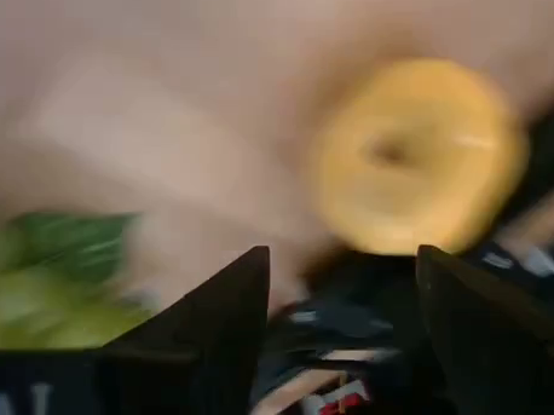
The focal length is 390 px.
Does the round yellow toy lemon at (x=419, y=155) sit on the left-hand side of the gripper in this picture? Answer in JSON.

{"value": false}

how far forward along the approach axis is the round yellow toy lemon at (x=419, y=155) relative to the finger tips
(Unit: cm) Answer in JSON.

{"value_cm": 5.8}

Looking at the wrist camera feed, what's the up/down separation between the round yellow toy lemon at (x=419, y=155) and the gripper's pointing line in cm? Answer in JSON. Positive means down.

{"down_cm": -1.5}

